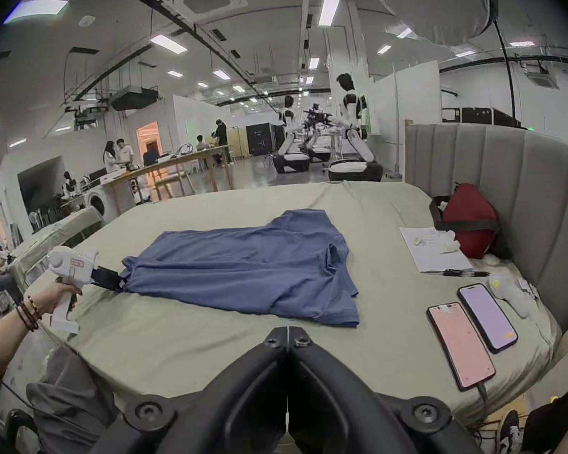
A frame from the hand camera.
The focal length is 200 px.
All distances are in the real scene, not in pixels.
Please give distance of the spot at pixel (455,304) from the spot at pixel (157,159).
293.8 centimetres
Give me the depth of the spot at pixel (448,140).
56.2 centimetres
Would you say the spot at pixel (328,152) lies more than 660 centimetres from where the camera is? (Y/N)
N
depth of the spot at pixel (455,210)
45.7 centimetres
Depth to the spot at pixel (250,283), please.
40.1 centimetres
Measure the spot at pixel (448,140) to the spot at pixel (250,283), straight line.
85.1 centimetres
